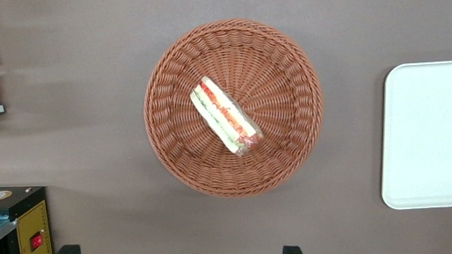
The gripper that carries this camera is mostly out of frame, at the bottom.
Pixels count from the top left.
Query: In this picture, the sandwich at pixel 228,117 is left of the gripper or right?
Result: I'm going with right.
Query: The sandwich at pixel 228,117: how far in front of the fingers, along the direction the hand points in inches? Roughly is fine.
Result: It's 14 inches.
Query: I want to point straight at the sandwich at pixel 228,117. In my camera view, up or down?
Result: Up, in the image.
